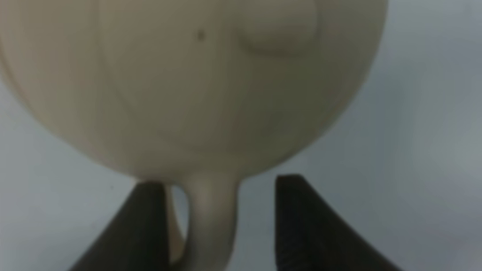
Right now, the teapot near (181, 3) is 44 mm from the gripper tips.
